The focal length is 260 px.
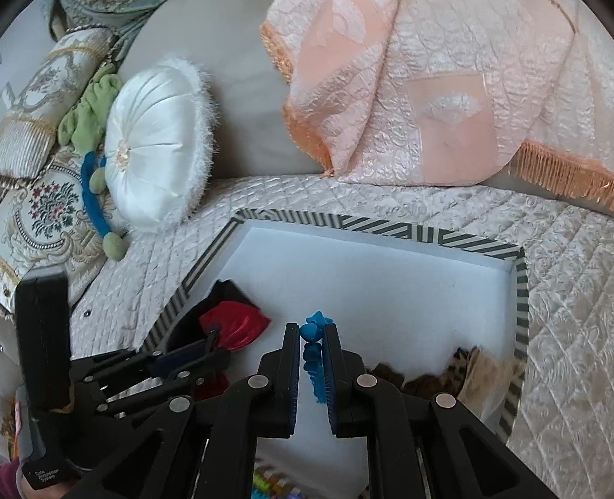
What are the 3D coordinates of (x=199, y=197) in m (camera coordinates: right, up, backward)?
(-0.188, 0.093, -0.416)

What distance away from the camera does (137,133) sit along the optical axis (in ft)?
1.192

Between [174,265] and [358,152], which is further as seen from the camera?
[174,265]

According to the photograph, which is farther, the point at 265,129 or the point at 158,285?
the point at 265,129

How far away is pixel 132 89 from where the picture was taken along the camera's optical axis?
1.113ft

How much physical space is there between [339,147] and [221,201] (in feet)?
0.802

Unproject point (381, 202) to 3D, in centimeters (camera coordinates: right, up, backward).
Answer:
(9.4, 6.0, -30.8)

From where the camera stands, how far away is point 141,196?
0.403m

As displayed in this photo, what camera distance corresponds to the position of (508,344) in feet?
0.457

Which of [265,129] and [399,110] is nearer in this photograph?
[399,110]

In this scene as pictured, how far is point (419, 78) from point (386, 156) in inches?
4.60

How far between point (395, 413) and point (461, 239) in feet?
0.605

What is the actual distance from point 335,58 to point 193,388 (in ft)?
1.153

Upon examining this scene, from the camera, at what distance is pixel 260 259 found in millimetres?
301

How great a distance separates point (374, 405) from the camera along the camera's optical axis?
2.42 inches

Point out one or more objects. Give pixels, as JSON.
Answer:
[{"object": "green toy", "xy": [92, 110]}, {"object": "blue bead bracelet", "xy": [315, 358]}]

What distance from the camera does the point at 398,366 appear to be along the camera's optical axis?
17.1cm

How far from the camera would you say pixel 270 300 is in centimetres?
25.3
